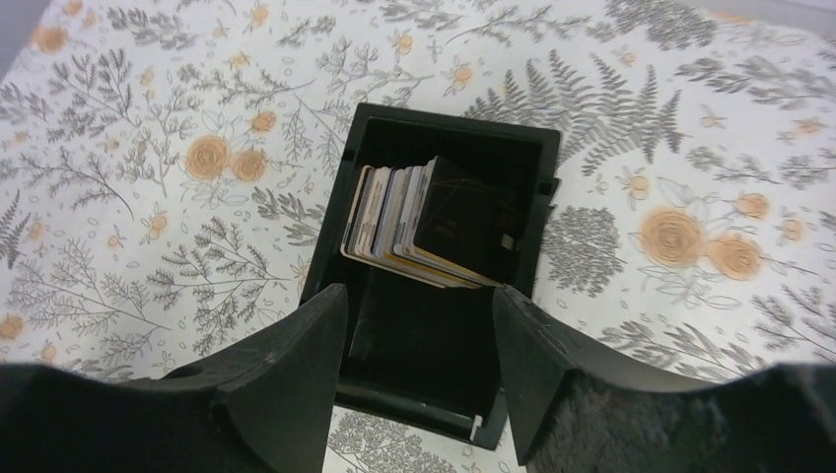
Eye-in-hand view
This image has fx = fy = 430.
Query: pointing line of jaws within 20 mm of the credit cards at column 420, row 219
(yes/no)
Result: No.
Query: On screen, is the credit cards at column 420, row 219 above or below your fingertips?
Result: Above.
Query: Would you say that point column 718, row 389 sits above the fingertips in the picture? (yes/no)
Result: No.
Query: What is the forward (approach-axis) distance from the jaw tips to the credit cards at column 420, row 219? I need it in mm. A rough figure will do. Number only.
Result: 78
